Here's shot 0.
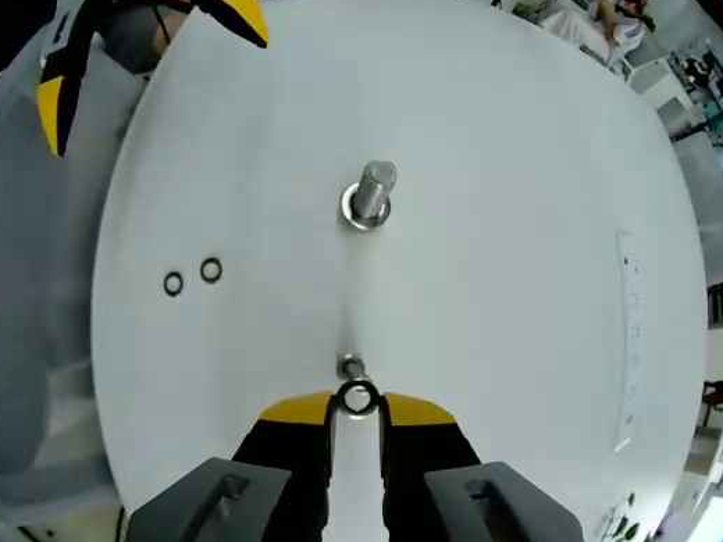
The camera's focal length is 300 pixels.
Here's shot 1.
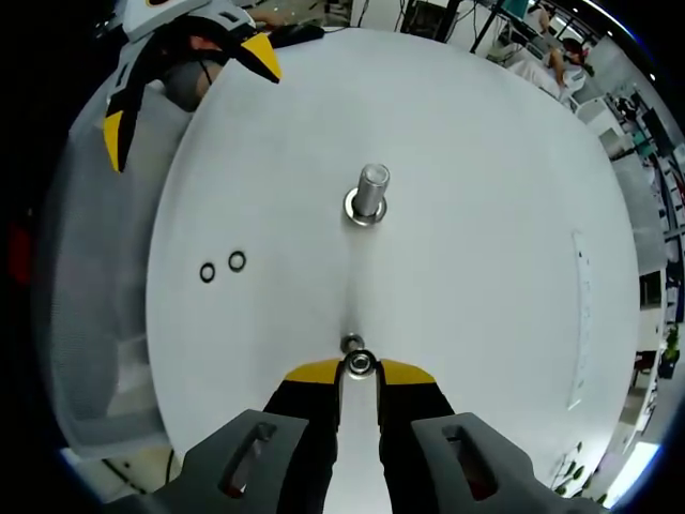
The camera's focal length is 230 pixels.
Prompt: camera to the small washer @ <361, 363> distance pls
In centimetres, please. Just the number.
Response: 12.3

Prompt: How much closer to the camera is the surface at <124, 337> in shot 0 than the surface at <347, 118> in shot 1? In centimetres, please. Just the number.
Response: 4.5

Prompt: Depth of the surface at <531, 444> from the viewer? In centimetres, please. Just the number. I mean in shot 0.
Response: 21.2

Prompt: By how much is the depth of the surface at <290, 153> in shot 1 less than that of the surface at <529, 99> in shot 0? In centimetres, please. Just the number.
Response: 7.9

